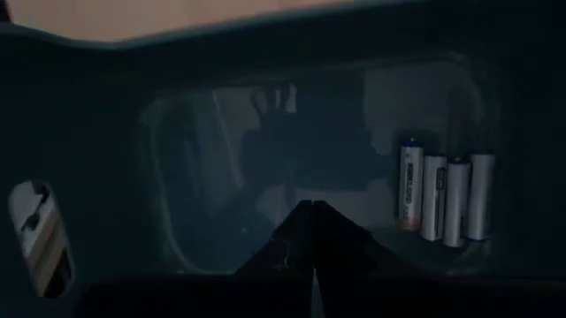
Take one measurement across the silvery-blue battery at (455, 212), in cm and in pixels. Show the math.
True span ~ 4.4 cm
Edges: (453, 247), (459, 158)
Span in the image = sqrt((459 - 453)**2 + (247 - 158)**2) = 89 px
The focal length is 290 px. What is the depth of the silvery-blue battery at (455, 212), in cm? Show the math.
Distance = focal length * true span / span in the image = 290 * 4.4 / 89 = 14.3 cm
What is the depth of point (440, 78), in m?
0.130
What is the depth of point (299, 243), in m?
0.070
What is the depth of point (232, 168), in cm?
15.5
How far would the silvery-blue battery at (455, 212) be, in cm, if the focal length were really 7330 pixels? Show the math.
Distance = focal length * true span / span in the image = 7330 * 4.4 / 89 = 362.4 cm
